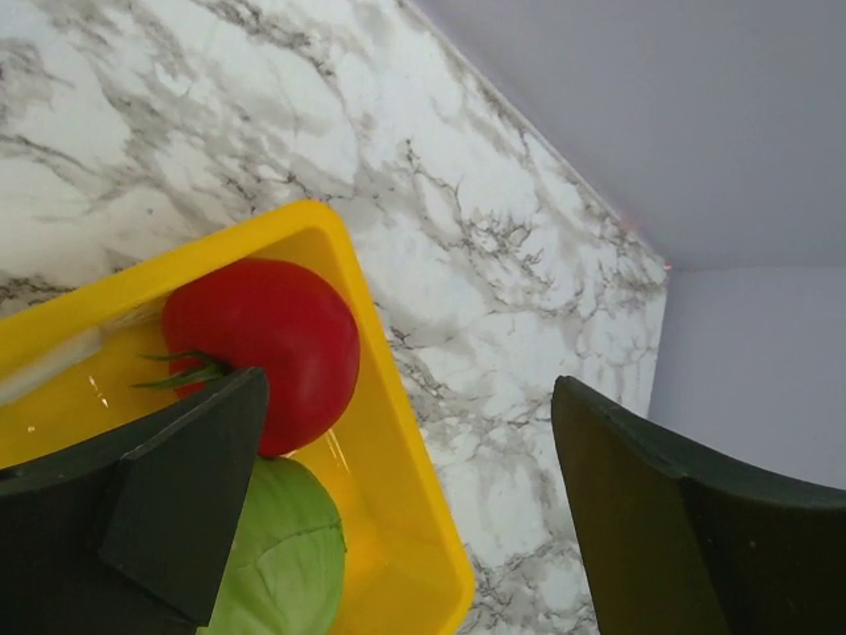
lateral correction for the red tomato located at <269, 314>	Left.
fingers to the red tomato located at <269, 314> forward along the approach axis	44 mm.
